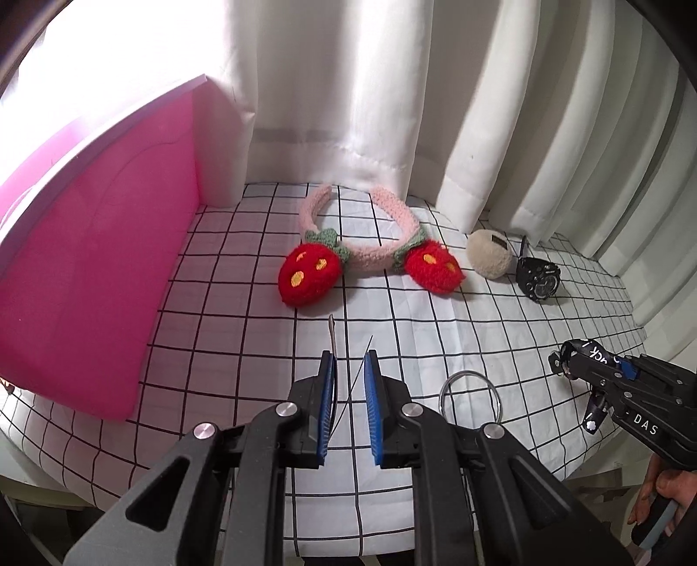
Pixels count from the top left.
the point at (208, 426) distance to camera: 6.2 cm
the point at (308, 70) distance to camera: 25.5 cm
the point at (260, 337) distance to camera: 23.1 cm
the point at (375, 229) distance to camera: 33.8 cm
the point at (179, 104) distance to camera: 17.6 cm
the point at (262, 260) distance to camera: 28.2 cm
